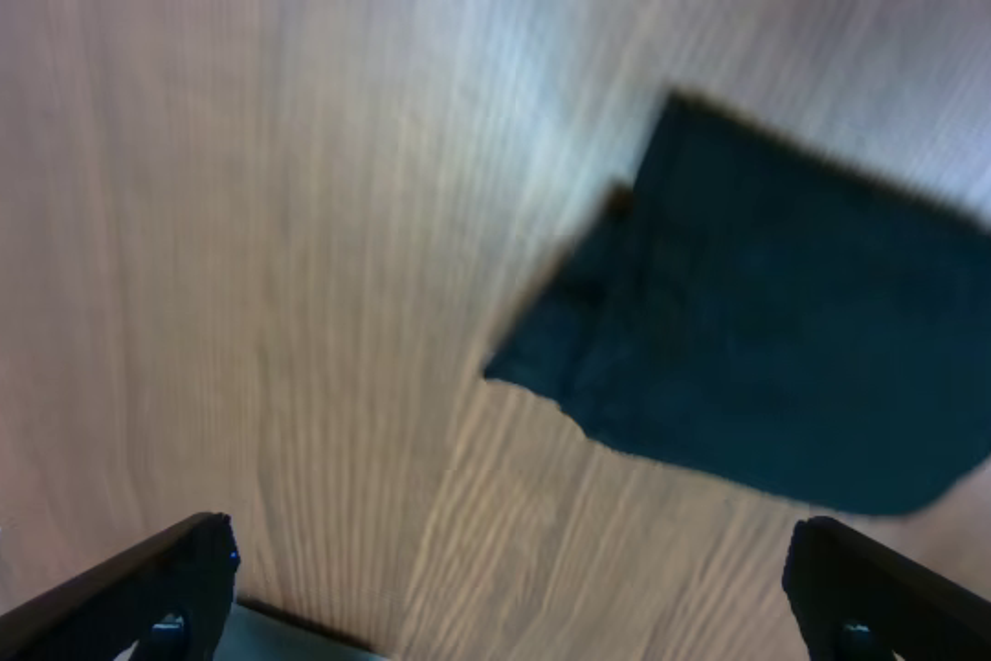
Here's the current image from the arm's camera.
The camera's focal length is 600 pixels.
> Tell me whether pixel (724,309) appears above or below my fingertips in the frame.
In the frame, pixel (724,309) is above the fingertips.
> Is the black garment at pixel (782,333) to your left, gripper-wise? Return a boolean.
false
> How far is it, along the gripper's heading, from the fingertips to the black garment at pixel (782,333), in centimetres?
About 14.0 cm, forward only.
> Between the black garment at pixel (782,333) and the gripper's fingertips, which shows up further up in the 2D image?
In the 2D image, the black garment at pixel (782,333) appears further up.
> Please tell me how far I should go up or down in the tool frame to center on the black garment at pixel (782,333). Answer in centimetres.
Move 2.7 cm down.
